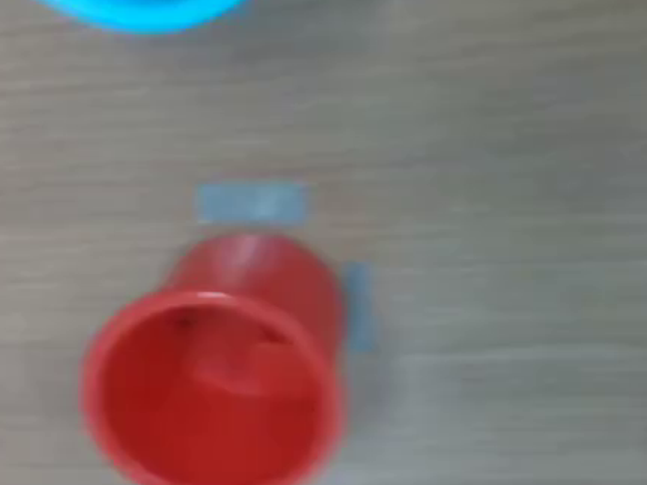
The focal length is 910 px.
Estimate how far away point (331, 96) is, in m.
0.353
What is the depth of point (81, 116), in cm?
36.3
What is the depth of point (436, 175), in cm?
36.6
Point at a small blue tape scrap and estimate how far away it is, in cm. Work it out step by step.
Pixel: (271, 204)
Edge pixels: (195, 204), (307, 204)
Apparent span = 307 - 195 = 112 px
Real span ≈ 4.6 cm
Depth = focal length × real span / apparent span = 910 × 4.6 / 112 = 37.4 cm
